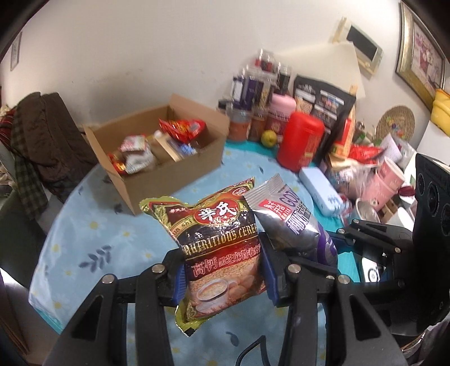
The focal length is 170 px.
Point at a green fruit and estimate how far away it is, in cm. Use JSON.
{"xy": [269, 138], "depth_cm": 49.9}
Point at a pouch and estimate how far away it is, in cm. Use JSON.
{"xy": [292, 222], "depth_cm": 9.8}
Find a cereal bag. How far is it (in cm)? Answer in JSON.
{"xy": [222, 245], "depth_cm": 8.8}
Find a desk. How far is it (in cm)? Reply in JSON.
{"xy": [112, 242], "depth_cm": 22.6}
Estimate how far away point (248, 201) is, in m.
0.102
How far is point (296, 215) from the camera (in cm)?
10.1
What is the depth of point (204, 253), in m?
0.084
